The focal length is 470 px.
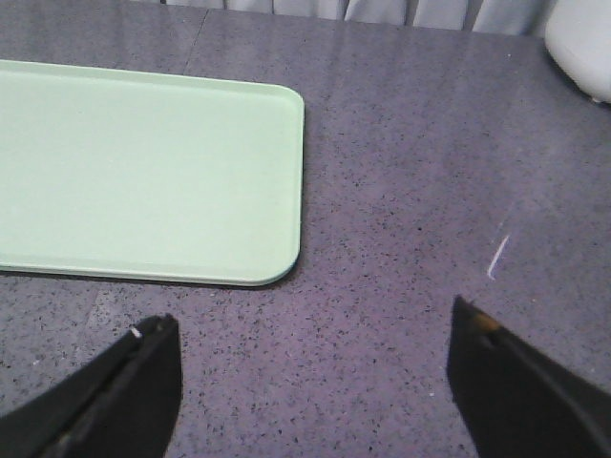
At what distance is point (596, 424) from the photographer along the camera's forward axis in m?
0.066

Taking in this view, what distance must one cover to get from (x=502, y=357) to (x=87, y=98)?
486mm

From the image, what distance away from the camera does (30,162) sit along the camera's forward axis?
0.402m

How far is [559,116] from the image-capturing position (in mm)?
533

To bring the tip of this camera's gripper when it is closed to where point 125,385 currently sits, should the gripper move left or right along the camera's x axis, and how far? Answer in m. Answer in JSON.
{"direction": "left", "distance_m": 0.035}

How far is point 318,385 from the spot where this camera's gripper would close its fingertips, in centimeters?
18.3

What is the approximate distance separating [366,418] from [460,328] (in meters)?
0.191

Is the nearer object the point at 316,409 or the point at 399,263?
the point at 316,409

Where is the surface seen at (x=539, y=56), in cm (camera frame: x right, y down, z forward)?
(32.1, -21.8, 64.2)

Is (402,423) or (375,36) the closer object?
(402,423)

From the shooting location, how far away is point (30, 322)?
30.0cm

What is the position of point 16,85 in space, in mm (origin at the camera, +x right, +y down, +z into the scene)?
(-291, -135, 482)

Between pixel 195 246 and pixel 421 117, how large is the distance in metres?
0.292

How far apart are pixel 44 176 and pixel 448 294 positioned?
0.335 m

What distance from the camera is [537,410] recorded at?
7.6 centimetres

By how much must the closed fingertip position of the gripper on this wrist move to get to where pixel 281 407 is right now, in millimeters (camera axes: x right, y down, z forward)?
(-15, 78, 158)

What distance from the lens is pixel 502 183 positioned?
440mm

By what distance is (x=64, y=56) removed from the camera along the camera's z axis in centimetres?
53.6

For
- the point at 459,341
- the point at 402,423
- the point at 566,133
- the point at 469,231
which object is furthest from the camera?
the point at 566,133

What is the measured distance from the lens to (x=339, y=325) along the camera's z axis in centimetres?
31.7

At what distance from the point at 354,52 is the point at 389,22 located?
11.4cm

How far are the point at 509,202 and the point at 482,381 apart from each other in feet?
1.178

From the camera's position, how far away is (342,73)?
1.853 feet

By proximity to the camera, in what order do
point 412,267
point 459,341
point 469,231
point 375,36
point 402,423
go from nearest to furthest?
point 459,341 → point 402,423 → point 412,267 → point 469,231 → point 375,36

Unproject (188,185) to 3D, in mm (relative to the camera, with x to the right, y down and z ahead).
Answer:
(-97, -27, 398)

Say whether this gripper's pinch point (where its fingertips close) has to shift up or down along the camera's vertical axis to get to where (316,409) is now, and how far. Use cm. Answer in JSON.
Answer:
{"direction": "down", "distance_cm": 8.0}

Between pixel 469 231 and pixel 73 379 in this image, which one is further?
pixel 469 231
